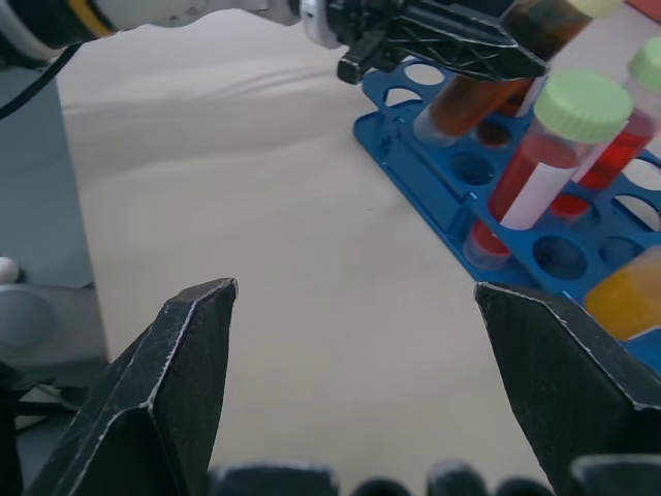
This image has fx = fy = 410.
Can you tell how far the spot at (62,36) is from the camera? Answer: approximately 0.231 metres
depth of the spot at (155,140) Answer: approximately 0.295 metres
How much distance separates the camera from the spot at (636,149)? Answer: approximately 0.217 metres
